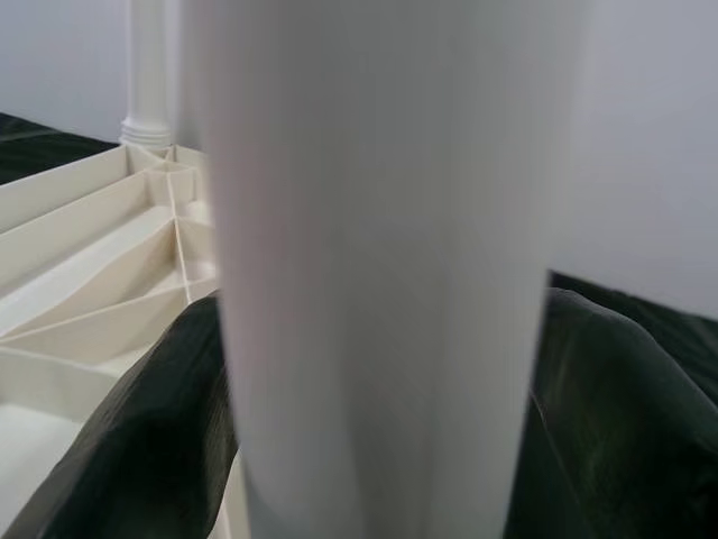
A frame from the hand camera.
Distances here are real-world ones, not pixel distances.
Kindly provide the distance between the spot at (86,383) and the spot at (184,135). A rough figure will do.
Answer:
40 cm
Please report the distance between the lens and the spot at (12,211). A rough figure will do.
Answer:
34 cm
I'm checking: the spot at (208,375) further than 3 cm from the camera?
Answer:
Yes
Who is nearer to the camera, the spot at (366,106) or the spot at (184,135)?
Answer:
The spot at (366,106)
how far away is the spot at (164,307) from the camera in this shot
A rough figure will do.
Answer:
26 cm
